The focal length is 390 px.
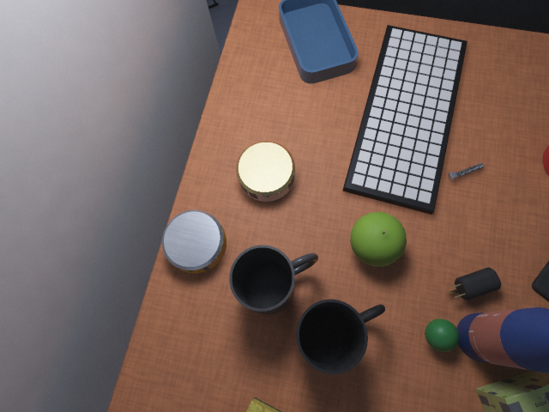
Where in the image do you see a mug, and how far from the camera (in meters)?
(266,278), 0.537 meters

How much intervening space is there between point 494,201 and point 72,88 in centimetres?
56.8

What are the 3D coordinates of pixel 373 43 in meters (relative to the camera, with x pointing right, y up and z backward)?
(0.166, 0.272, -0.651)

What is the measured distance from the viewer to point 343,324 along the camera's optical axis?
20.22 inches

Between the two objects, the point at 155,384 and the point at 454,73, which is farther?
the point at 454,73

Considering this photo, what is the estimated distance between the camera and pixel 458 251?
1.767 feet

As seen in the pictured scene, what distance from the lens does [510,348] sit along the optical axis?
379 mm

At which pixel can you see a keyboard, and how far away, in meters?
(407,119), 0.589 meters

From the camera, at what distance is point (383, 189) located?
55.4cm

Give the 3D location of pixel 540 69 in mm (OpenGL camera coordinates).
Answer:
(424, 216, -619)

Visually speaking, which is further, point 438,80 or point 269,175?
point 438,80

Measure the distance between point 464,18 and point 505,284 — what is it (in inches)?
20.18

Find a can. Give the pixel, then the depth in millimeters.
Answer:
(194, 241), 526 millimeters

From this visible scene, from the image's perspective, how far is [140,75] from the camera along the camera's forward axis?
570 millimetres

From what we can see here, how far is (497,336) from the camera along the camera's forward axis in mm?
401

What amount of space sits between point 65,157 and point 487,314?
52.0 centimetres

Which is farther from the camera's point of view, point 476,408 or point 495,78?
point 495,78

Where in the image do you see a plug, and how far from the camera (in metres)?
(476,284), 0.495 metres

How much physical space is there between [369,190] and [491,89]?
0.268 meters

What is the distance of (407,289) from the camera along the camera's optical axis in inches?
20.74

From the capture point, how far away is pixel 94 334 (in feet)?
1.936
